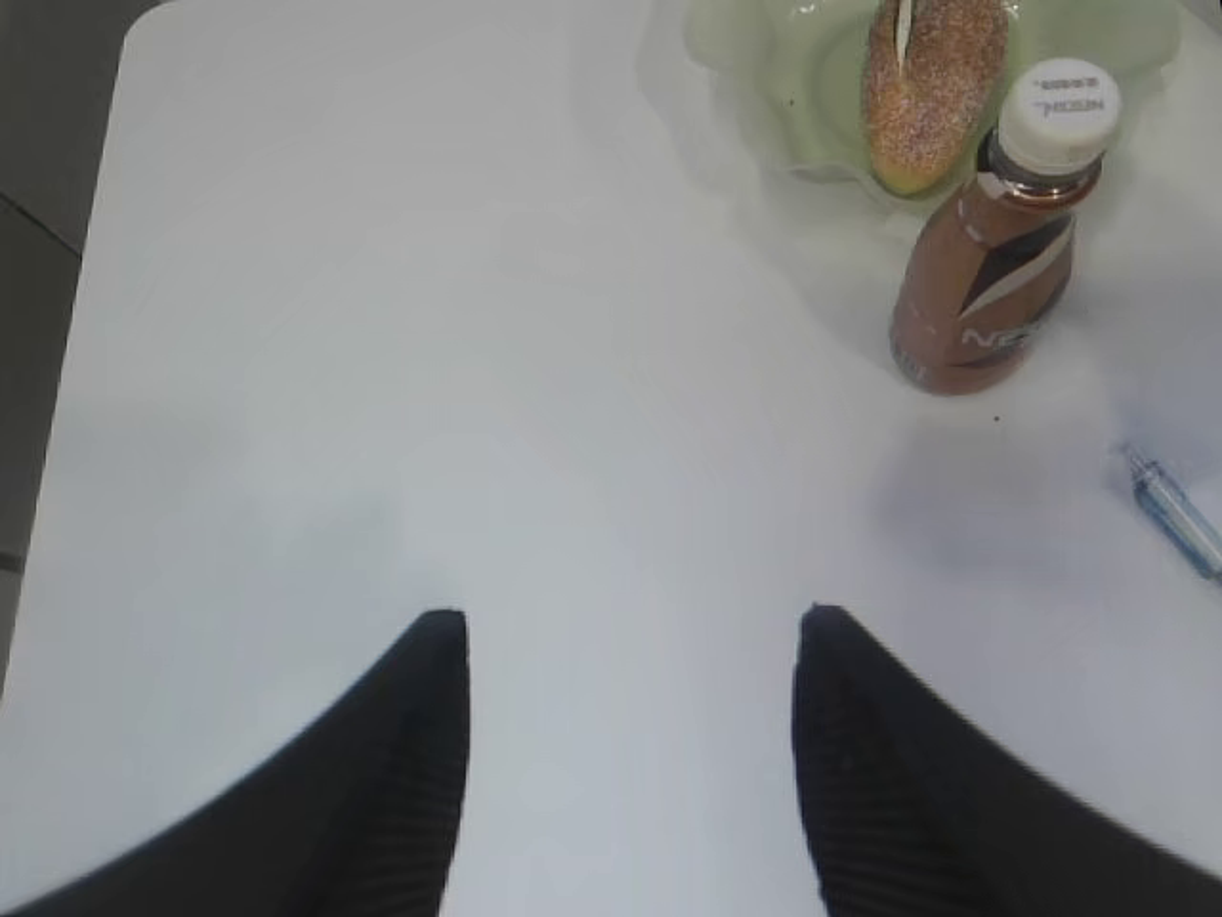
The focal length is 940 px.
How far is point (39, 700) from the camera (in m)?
0.424
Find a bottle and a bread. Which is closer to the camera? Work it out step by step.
Bottle: at (990, 266), depth: about 32.9 cm
Bread: at (923, 104), depth: about 41.7 cm
Depths: 32.9 < 41.7
Closer: bottle
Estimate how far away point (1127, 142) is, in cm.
45.5
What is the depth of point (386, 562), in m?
0.424
